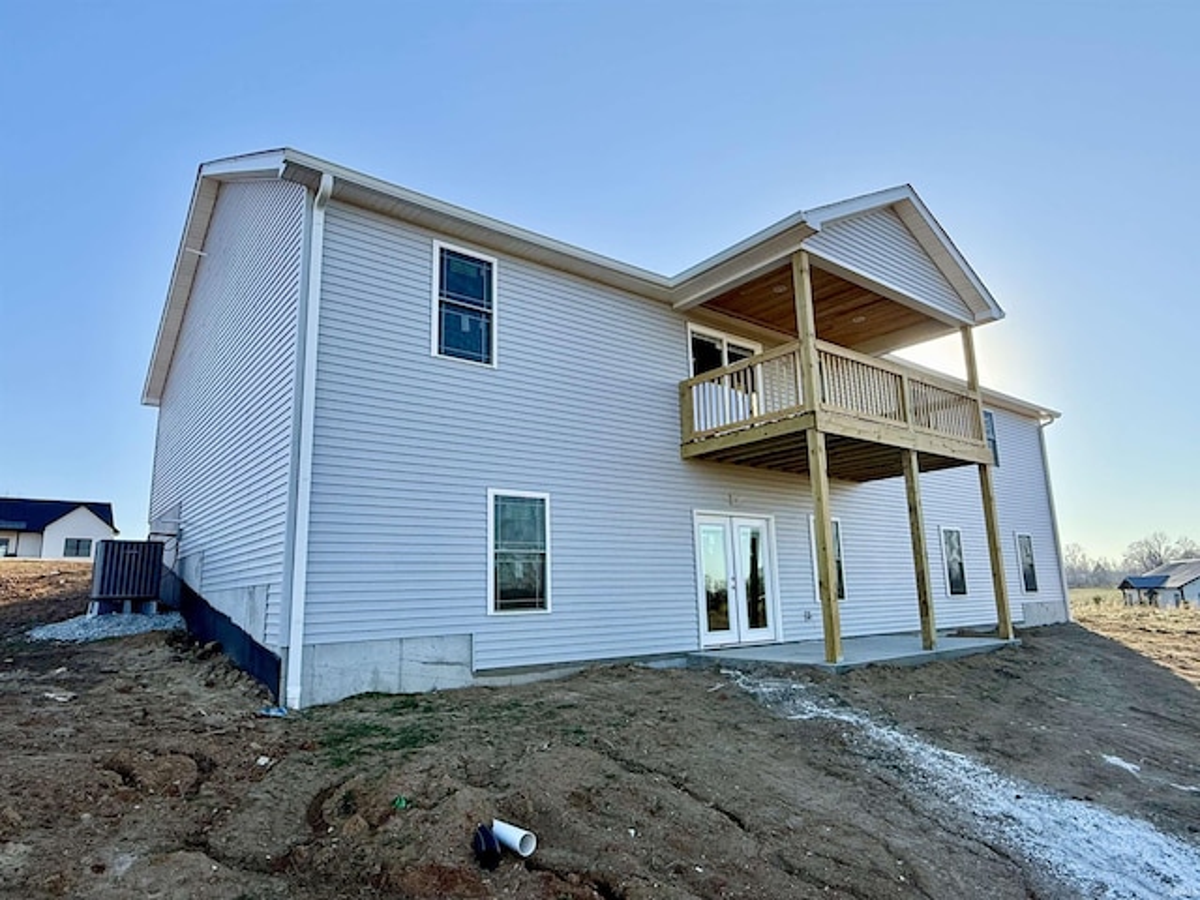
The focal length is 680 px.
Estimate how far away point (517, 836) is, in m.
3.328
